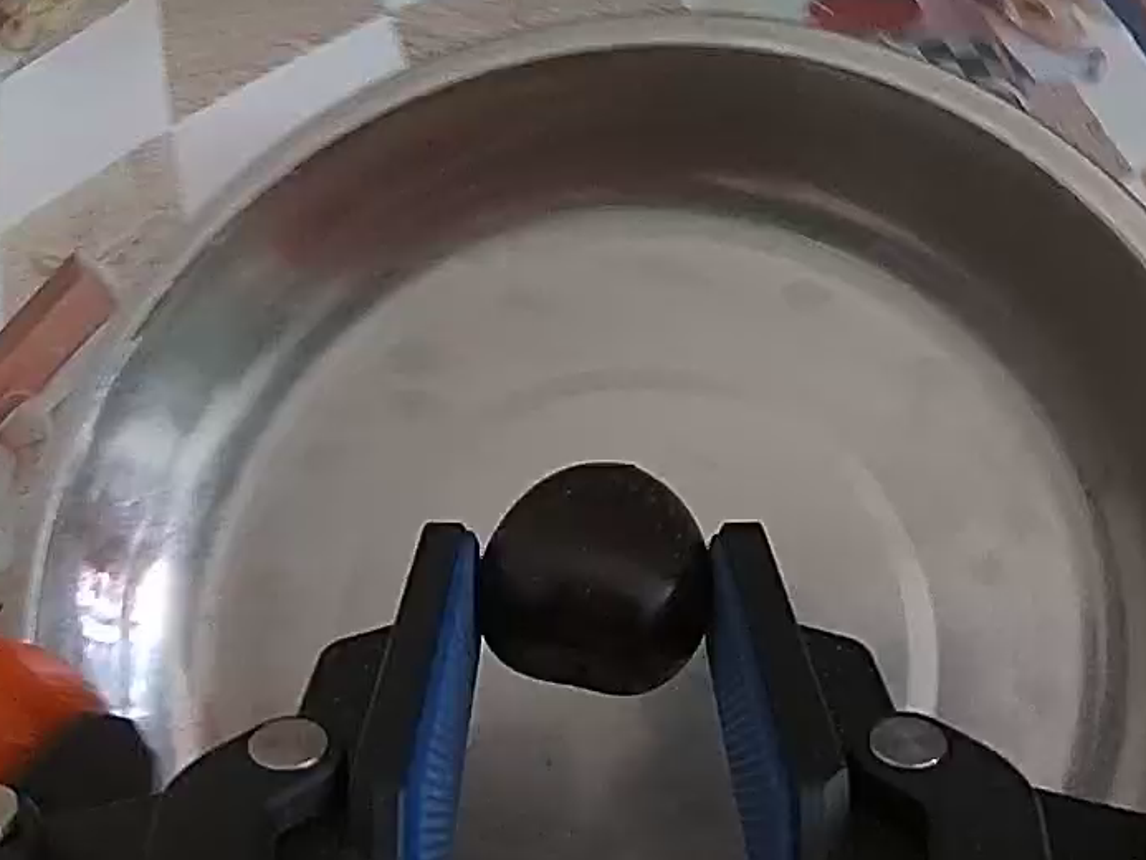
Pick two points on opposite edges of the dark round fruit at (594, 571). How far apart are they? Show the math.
Physical span ≈ 2.8 cm
Opposite edges: (594, 463), (594, 692)
Apparent span = 692 - 463 = 229 px
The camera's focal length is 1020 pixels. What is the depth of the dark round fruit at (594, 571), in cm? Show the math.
Depth = focal length × physical span / apparent span = 1020 × 2.8 / 229 = 12.5 cm
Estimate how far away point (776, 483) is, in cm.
18.1
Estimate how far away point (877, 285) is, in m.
0.186
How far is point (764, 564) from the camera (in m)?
0.114
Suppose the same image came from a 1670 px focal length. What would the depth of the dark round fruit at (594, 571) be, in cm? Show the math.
Depth = focal length × physical span / apparent span = 1670 × 2.8 / 229 = 20.4 cm
